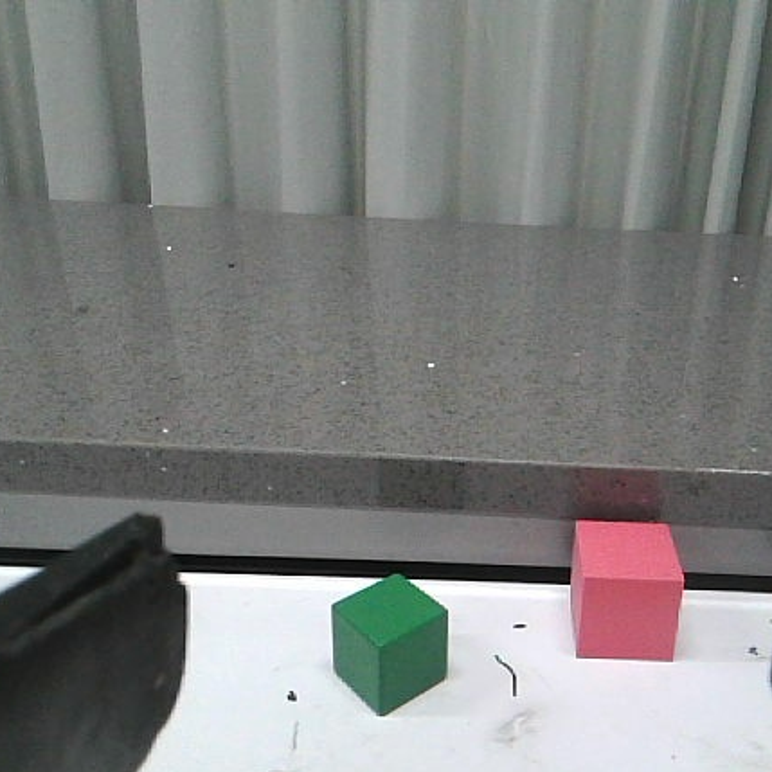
Width-wise, the green cube near x=387, y=628 comes in at 73 millimeters.
